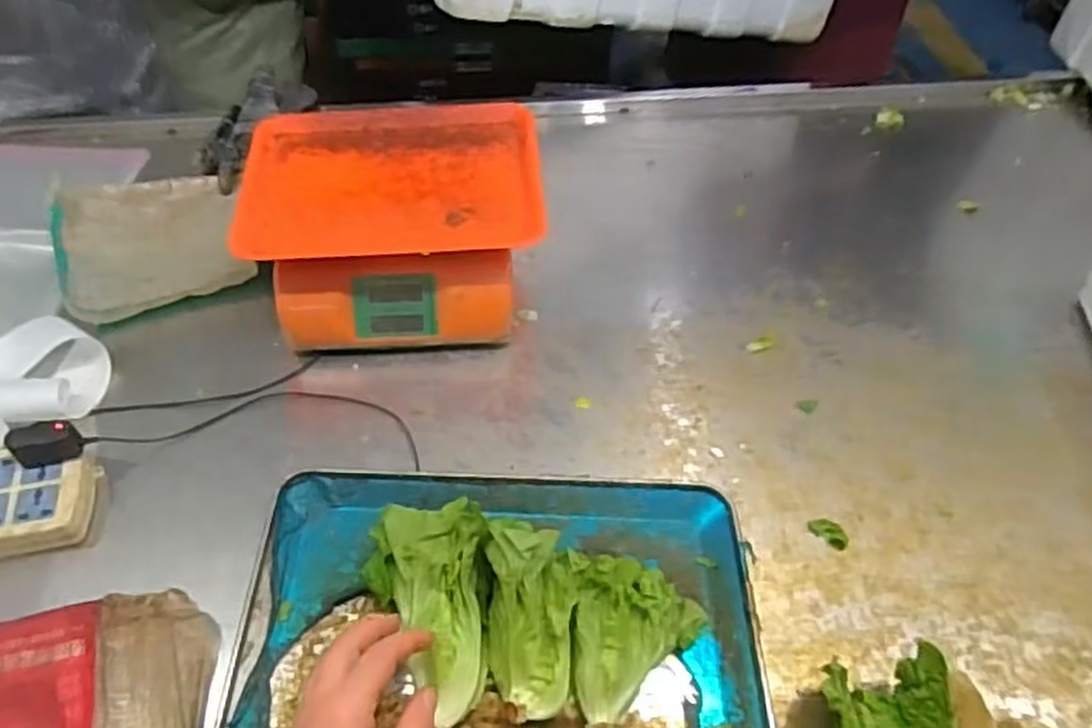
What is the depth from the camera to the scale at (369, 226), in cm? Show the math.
Edges: (228, 230), (547, 230)
True span across the line of sight ≈ 33.7 cm
Apparent span = 547 - 228 = 319 px
Focal length ≈ 770 px
Distance = focal length · true span / apparent span = 770 · 33.7 / 319 = 81.3 cm
